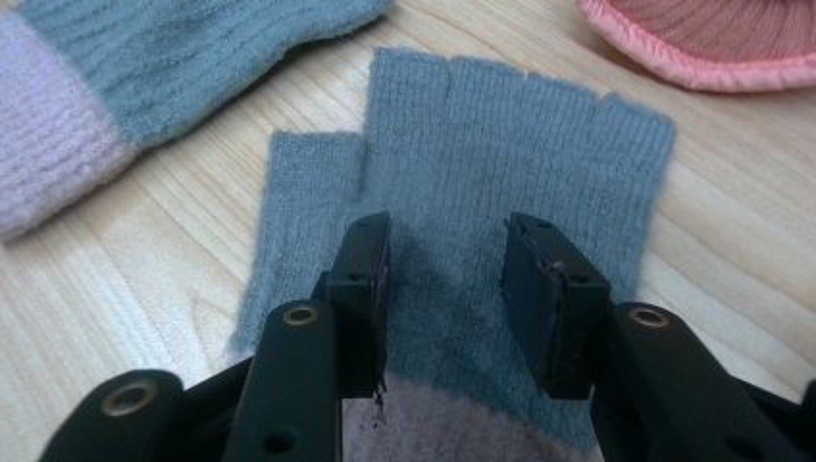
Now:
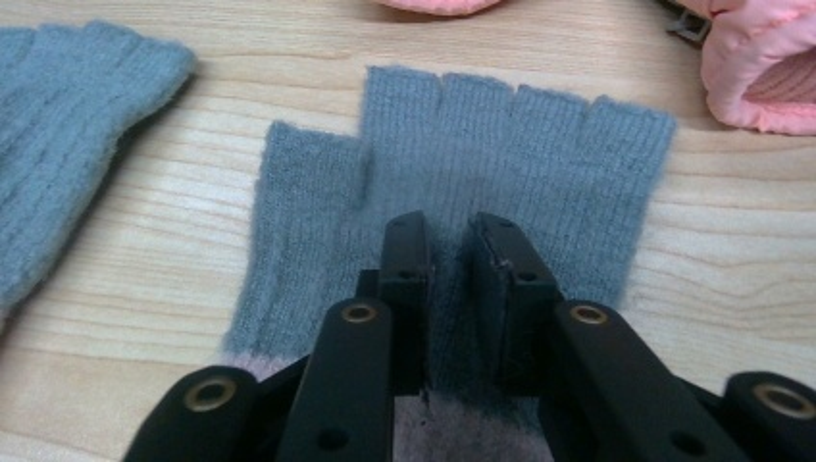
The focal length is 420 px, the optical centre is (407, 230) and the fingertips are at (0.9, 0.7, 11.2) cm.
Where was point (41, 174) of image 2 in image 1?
[219, 49]
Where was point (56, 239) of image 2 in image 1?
[200, 111]
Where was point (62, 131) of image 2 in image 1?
[252, 19]
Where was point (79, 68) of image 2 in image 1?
out of view
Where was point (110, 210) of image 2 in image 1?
[253, 107]
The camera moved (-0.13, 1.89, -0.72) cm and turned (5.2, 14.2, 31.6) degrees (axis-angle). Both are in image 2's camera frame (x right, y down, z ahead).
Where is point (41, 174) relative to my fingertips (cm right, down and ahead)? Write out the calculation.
Match in image 1: (219, 49)
Lens distortion: small
With the camera's turn undone = (219, 49) rotated by (-5.2, -14.2, -31.6) degrees = (14, 236)
Shift in y = 236 - 174 = 62 px
Pixels from centre = 236 - 230 = 6 px
Depth = (focal length × move down - pixels from centre × move ahead) / shift = (420 × 1.89 - 6 × (-0.72)) / 62 = (793.8 - (-4.32)) / 62 = 798.12 / 62 = 12.9 cm
Right of the camera ≈ -11.4 cm
Down from the camera ≈ -1.7 cm
Offset = (right, down, depth) - fingertips = (-11.4, -1.7, 12.9) - (0.9, 0.7, 11.2) = (-12.3, -2.4, 1.7) cm
Between the fingers? no
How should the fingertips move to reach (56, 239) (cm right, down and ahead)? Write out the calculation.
Match in image 1: (200, 111)
Lens distortion: small
With the camera's turn undone = (200, 111) rotated by (-5.2, -14.2, -31.6) degrees = (27, 310)
Shift in y = 310 - 239 = 71 px
Pixels from centre = 310 - 230 = 80 px
Depth = (focal length × move down - pixels from centre × move ahead) / shift = (420 × 1.89 - 80 × (-0.72)) / 71 = (793.8 - (-57.6)) / 71 = 851.4 / 71 = 12.0 cm
Right of the camera = (x - centre x) × depth / focal length = (56 - 407) × 12.0 / 420 = -10.0 cm
Down from the camera = (y - centre y) × depth / focal length = (239 - 230) × 12.0 / 420 = 0.3 cm
Offset = (right, down, depth) - fingertips = (-10.0, 0.3, 12.0) - (0.9, 0.7, 11.2) = (-10.9, -0.4, 0.8) cm
Between the fingers? no
